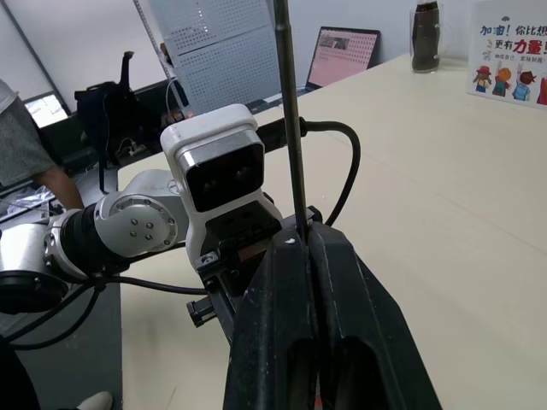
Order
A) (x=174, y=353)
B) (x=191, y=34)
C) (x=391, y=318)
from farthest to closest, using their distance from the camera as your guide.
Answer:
(x=191, y=34) → (x=174, y=353) → (x=391, y=318)

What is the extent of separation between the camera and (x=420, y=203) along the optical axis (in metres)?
0.40

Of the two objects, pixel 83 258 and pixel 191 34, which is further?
pixel 191 34

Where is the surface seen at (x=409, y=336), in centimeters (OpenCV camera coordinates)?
(2.6, 2.5, 6.2)

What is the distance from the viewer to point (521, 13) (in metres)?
0.46

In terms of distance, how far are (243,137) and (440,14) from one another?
70.6cm

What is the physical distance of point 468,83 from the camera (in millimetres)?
585

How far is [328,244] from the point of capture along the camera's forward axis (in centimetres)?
7.9

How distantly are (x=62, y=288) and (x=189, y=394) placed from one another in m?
0.14

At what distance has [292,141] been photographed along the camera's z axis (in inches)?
3.52

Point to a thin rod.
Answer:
(286, 110)

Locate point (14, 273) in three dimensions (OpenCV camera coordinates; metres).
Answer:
(-0.200, 0.054, 0.258)

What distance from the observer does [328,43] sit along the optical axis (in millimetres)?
1113

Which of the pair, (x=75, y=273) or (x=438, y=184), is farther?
(x=438, y=184)

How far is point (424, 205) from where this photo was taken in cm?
39.4

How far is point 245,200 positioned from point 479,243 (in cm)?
26.6

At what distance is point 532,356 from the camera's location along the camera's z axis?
239 mm

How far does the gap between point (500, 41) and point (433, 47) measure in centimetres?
19.6
